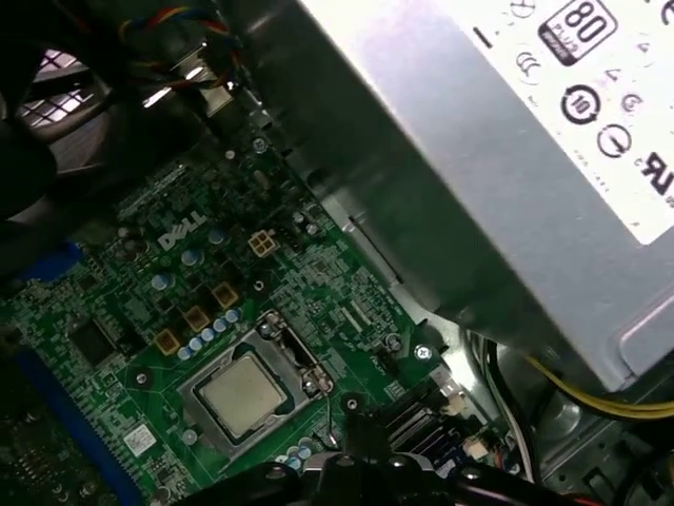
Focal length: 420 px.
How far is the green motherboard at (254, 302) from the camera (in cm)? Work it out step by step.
Physical span ~ 15.8 cm
Opposite edges: (95, 429), (341, 234)
Span in pixels = sqrt((341 - 95)**2 + (429 - 234)**2) = 314 px
Distance from the camera = focal length * physical span / span in pixels = 420 * 15.8 / 314 = 21.1 cm
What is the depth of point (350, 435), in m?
0.130
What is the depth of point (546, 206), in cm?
6.9
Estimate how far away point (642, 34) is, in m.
0.070
